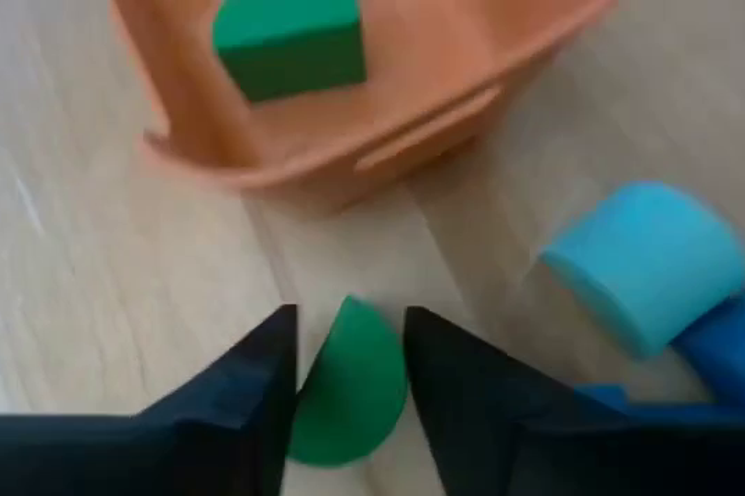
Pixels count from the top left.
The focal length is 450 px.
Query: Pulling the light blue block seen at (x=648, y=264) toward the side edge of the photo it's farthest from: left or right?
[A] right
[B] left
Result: [B] left
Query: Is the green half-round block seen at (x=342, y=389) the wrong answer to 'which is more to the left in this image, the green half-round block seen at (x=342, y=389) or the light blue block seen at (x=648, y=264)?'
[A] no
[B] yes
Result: [A] no
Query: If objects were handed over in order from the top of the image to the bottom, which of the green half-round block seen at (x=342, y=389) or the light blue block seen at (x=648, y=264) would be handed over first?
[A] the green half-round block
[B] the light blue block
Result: [B] the light blue block
